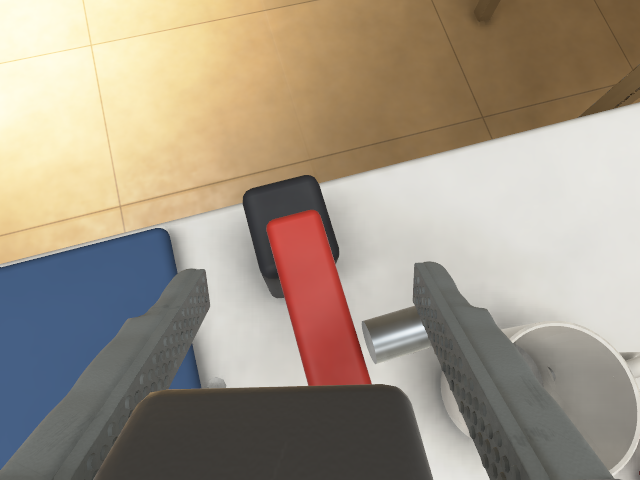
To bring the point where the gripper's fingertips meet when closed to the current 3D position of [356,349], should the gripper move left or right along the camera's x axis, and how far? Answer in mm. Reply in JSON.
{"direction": "right", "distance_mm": 22}

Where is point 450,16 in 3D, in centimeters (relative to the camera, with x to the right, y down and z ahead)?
(47.1, -80.7, 153.2)

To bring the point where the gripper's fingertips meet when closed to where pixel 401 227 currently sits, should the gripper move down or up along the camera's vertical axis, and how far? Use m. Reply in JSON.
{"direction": "up", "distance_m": 0.028}

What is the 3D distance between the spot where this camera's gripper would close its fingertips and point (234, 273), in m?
0.18

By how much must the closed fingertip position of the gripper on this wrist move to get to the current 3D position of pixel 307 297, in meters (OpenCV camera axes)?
(-0.002, 0.011, 0.044)

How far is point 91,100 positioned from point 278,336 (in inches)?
54.01

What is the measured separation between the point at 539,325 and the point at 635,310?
0.551 feet

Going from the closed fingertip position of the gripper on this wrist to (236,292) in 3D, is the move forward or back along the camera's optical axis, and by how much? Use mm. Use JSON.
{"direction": "forward", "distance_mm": 169}

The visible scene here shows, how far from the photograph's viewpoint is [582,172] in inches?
14.93

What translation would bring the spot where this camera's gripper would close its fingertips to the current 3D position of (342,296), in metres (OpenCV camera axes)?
(0.015, 0.011, 0.046)

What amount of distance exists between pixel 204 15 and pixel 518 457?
169.1 cm

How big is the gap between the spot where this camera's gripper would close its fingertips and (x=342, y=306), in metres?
0.05

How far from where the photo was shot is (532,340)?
0.30 m

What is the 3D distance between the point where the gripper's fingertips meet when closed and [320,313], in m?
0.05

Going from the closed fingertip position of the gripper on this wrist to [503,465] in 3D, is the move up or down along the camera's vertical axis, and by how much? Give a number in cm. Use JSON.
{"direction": "down", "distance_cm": 2.6}

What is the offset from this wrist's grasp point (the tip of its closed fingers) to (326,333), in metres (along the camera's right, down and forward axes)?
(0.007, 0.028, 0.039)

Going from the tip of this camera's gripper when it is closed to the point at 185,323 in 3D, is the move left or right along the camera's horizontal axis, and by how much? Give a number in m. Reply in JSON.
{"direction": "left", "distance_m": 0.040}

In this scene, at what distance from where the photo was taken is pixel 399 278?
1.135 feet

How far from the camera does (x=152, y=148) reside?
1.34m

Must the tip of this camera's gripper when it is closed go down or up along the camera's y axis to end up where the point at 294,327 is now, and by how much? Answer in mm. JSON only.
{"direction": "down", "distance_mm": 26}
